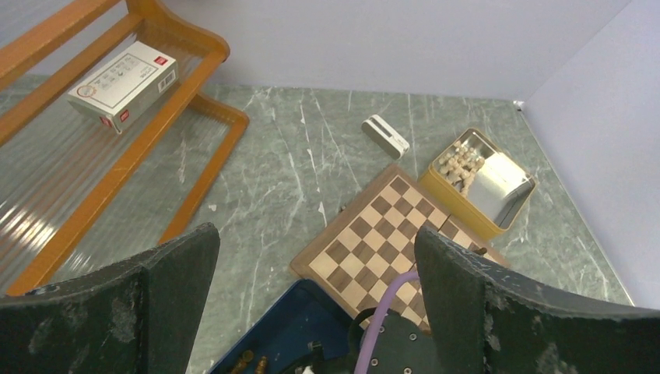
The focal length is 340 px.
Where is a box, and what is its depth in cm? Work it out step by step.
Location: (122, 89)
Endpoints: (90, 117), (159, 52)
Size in the image = √((159 - 90)² + (117 - 52)²) = 95 px
Real size ≈ 11.4 cm
Depth = focal length · real size / size in the image = 340 · 11.4 / 95 = 40.8 cm
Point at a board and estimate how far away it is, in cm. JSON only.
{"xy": [360, 252], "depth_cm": 53.4}
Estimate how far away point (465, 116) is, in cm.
82.0
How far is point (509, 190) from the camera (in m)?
0.73
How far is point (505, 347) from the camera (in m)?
0.07
